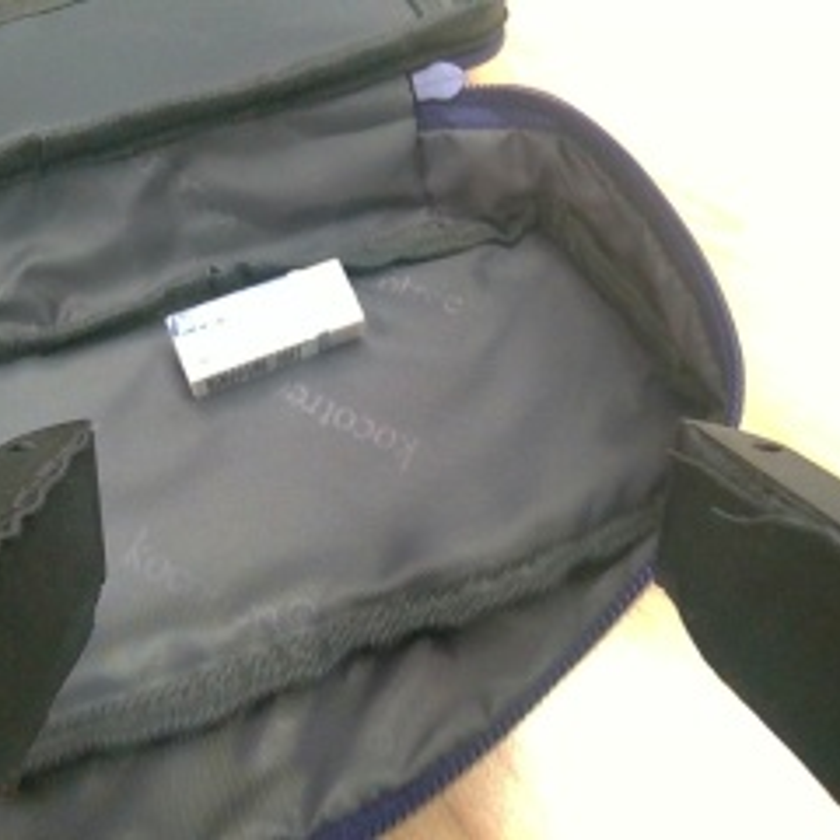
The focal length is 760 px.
Operator: open gripper how much for the white eraser at (274, 323), in centimeters?
Robot: roughly 1.9 cm
